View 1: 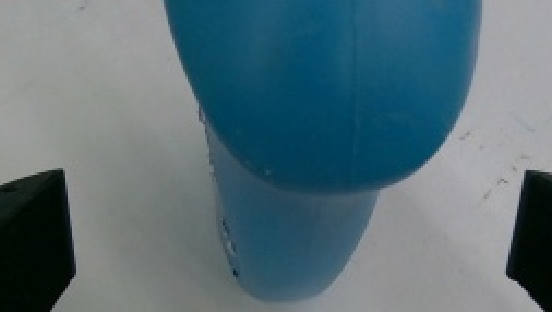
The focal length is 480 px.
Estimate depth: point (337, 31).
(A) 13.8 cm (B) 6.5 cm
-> (B) 6.5 cm
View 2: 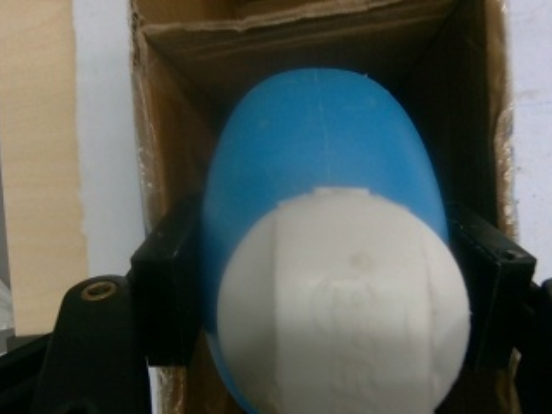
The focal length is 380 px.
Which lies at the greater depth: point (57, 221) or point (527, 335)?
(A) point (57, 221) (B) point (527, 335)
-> (A) point (57, 221)
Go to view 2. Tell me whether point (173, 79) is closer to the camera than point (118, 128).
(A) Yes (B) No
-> (A) Yes
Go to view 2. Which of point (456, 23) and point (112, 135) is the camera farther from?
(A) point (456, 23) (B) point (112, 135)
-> (B) point (112, 135)
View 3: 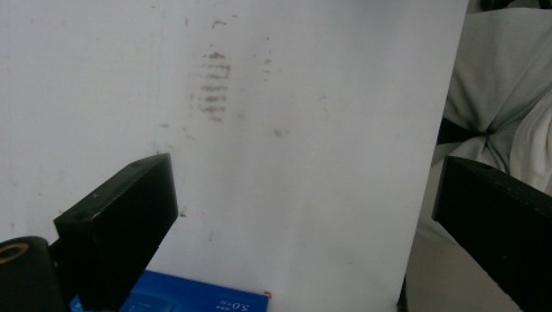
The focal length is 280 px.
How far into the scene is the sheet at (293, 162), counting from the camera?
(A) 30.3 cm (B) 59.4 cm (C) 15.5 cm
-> (A) 30.3 cm
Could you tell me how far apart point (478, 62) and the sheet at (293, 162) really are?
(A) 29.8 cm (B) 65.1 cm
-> (A) 29.8 cm
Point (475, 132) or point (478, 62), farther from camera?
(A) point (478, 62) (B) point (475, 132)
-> (B) point (475, 132)
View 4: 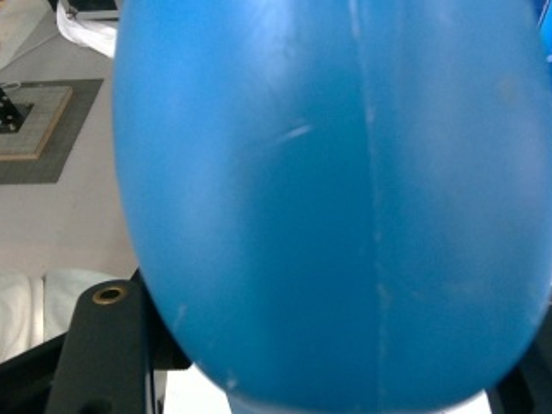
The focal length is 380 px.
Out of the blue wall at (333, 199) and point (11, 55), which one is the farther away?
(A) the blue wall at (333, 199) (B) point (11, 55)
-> (B) point (11, 55)
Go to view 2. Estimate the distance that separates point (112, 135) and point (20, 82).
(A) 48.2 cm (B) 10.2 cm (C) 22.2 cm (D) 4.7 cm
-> (B) 10.2 cm
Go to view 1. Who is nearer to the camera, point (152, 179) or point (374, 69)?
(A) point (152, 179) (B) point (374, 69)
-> (B) point (374, 69)
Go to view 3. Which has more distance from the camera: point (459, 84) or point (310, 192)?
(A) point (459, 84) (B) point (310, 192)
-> (A) point (459, 84)
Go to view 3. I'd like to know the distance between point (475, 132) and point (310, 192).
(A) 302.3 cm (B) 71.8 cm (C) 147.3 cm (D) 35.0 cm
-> (D) 35.0 cm
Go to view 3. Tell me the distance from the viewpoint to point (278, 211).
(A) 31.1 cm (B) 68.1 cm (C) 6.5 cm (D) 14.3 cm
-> (A) 31.1 cm
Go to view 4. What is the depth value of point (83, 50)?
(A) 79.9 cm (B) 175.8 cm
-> (B) 175.8 cm
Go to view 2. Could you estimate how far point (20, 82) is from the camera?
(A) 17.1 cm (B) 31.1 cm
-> (B) 31.1 cm
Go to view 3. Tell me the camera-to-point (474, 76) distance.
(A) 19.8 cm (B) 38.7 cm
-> (B) 38.7 cm
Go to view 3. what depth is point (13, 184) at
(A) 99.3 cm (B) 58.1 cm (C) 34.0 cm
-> (C) 34.0 cm
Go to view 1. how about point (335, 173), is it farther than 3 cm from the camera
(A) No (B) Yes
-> (B) Yes
